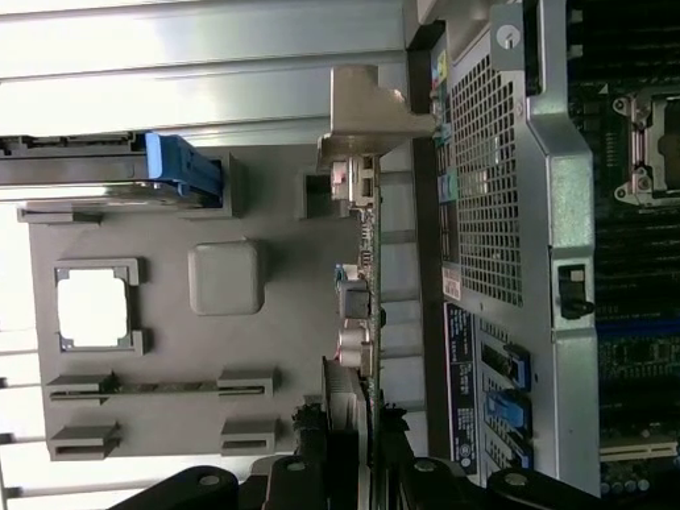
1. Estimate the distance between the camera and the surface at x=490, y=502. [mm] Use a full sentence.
The surface at x=490, y=502 appears at a camera distance of 102 mm.
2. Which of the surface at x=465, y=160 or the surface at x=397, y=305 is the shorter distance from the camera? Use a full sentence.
When the surface at x=465, y=160 and the surface at x=397, y=305 are compared by distance to the camera, the closer is the surface at x=465, y=160.
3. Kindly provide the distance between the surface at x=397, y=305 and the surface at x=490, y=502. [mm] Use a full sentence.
The 3D distance between the surface at x=397, y=305 and the surface at x=490, y=502 comes to 256 mm.
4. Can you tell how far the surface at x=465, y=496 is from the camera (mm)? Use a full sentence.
In this image, the depth of the surface at x=465, y=496 is roughly 97 mm.
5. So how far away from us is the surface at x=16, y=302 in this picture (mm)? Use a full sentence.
Judging by eye, the surface at x=16, y=302 is 343 mm from the camera.
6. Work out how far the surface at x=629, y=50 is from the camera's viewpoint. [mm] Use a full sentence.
The depth of the surface at x=629, y=50 is 335 mm.
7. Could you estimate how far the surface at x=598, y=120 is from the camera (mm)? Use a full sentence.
Relative to the camera, the surface at x=598, y=120 sits at a depth of 337 mm.
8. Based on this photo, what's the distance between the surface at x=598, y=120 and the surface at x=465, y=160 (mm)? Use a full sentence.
Between the surface at x=598, y=120 and the surface at x=465, y=160, the distance is 118 mm.
